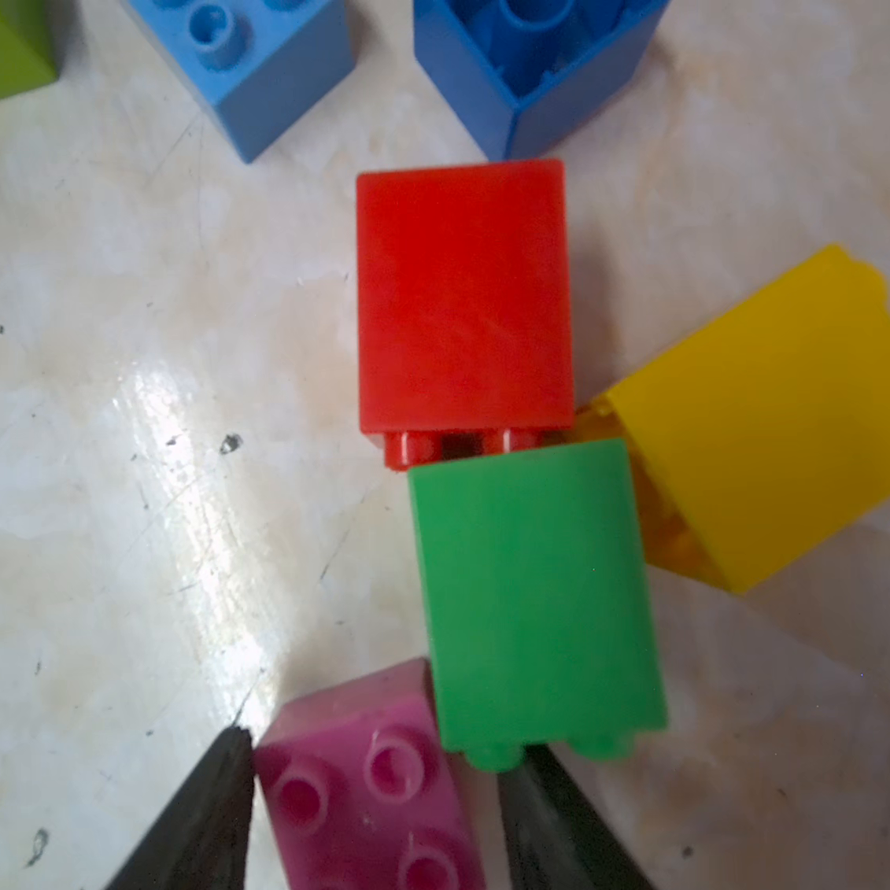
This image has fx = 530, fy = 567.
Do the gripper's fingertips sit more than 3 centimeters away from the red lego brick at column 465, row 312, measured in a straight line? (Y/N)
Y.
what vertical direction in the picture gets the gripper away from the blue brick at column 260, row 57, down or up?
Down.
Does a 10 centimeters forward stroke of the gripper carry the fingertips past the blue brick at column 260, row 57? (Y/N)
Y.
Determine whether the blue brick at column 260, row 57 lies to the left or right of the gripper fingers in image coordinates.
Left.
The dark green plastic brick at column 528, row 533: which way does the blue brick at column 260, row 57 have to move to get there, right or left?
Right.
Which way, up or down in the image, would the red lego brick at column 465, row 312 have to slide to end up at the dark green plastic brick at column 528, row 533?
Down.
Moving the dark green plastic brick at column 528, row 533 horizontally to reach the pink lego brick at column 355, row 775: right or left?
Left.
